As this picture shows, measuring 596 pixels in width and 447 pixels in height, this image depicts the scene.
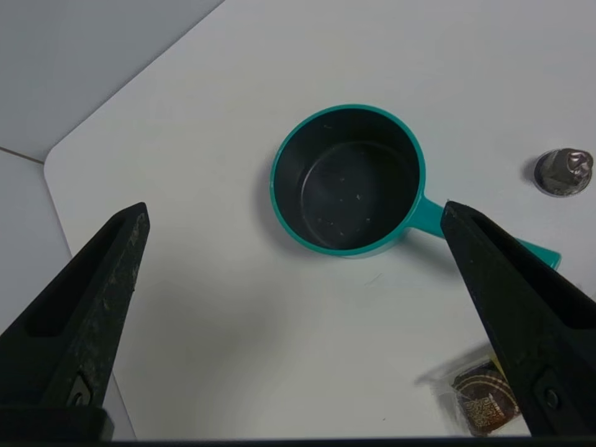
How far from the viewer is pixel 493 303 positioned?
10.2cm

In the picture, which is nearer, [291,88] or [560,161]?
[560,161]

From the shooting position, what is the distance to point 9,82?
394 millimetres

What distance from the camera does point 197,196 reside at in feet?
1.338

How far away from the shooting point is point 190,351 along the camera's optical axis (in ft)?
1.235

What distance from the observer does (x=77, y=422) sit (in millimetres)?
54

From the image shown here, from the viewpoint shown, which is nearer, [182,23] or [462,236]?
[462,236]

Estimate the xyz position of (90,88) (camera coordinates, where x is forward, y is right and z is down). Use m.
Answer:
(0.452, -0.245, -0.160)

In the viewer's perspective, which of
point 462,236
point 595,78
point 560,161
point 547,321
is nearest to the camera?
point 547,321

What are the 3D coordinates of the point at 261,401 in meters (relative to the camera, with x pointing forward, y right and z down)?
(0.347, -0.033, 0.156)

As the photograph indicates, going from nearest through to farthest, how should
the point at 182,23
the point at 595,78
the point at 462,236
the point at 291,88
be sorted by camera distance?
the point at 462,236 → the point at 595,78 → the point at 291,88 → the point at 182,23

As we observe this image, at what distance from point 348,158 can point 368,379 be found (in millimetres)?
187

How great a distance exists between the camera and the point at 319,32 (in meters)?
0.400

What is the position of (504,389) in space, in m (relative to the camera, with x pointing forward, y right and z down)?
(0.268, 0.132, 0.107)

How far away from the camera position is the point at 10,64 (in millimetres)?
378

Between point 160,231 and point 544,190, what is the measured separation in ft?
1.134

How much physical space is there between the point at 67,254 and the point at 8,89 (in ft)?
0.616

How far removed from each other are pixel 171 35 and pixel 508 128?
365mm

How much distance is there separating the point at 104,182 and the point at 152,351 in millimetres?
204

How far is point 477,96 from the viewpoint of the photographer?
341 millimetres

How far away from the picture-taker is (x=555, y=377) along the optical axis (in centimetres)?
8.0

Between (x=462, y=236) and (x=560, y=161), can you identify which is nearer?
(x=462, y=236)

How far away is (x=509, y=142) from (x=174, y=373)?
356mm
